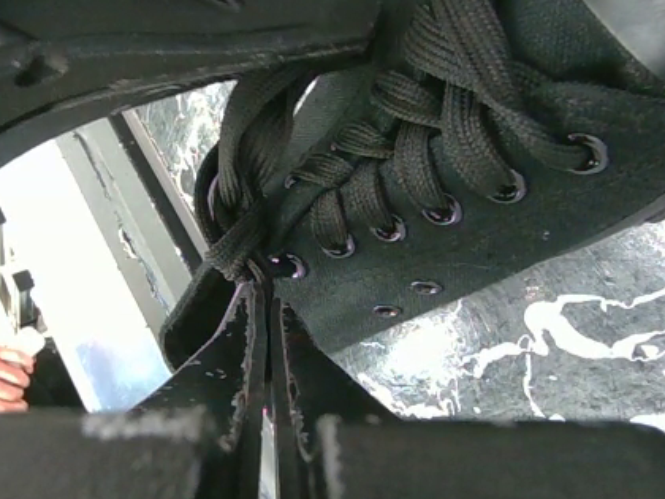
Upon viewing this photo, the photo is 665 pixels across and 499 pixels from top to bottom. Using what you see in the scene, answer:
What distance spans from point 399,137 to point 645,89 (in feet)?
0.16

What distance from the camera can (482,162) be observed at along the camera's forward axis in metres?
0.12

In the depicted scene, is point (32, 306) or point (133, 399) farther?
point (32, 306)

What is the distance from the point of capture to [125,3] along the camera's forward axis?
0.11 metres

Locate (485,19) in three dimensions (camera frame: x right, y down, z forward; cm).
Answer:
(2.8, -4.2, 11.5)

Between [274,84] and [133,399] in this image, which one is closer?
[274,84]

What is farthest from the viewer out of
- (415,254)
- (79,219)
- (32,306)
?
(32,306)

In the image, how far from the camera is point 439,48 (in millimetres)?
125

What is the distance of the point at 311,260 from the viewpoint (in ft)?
0.55

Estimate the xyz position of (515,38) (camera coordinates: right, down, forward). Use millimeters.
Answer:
(34, -39, 116)

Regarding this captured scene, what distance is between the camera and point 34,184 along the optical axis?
631mm

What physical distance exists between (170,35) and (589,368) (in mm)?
147

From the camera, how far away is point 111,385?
665mm

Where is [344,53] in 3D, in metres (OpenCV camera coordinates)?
(0.002, -0.043, 0.135)

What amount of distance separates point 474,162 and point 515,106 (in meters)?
0.01

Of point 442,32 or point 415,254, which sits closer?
point 442,32

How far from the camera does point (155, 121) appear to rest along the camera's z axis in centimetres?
35.3

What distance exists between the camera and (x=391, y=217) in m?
0.15

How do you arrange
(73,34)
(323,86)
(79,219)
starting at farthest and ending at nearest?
(79,219)
(323,86)
(73,34)

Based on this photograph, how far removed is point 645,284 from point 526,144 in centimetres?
7.3

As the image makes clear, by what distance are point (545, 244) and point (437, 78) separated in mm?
42

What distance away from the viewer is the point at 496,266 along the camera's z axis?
0.15 m

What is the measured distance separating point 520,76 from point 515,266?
49 millimetres
